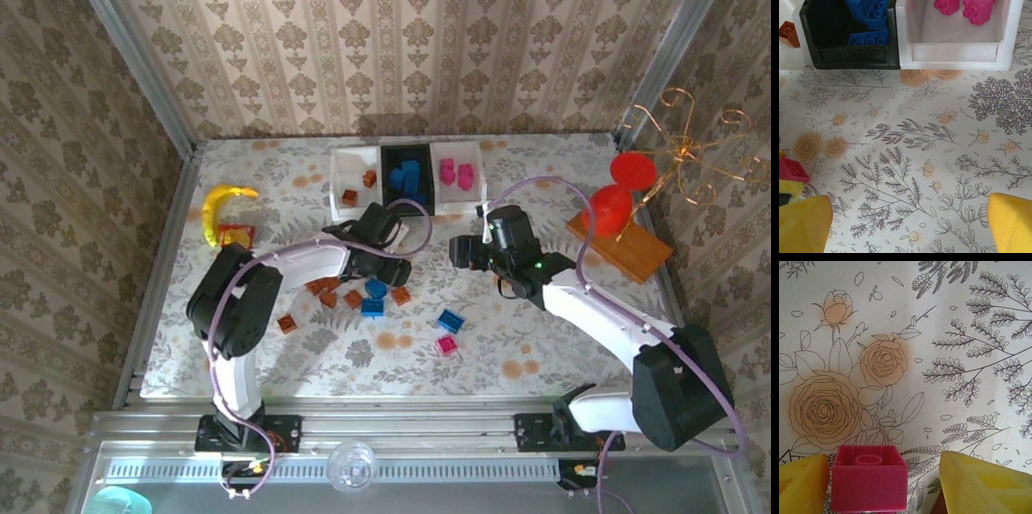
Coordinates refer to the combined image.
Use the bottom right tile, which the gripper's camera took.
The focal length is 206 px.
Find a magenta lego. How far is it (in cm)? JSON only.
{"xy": [870, 482], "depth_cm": 8.0}
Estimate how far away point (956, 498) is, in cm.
7.2
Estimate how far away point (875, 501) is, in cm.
8.0
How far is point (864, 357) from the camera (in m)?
0.115
